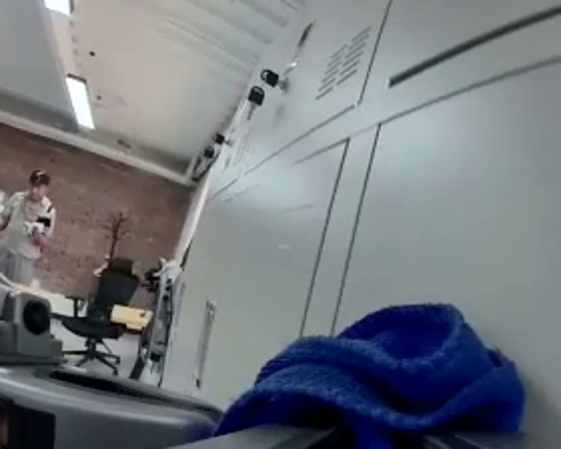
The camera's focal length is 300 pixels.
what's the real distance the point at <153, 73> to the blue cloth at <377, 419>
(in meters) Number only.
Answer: 3.513
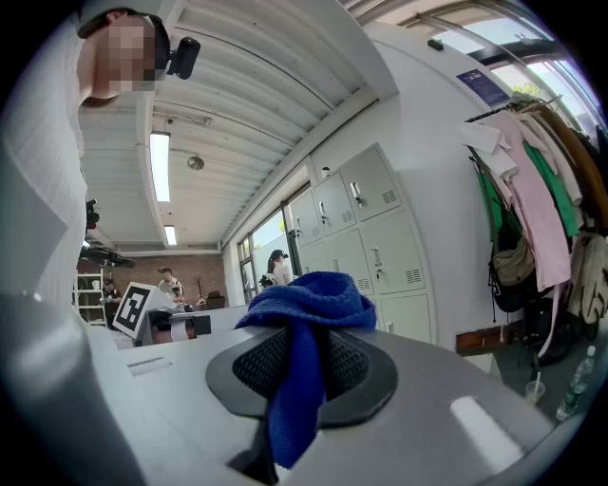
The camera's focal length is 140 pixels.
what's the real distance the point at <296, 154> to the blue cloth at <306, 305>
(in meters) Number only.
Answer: 2.157
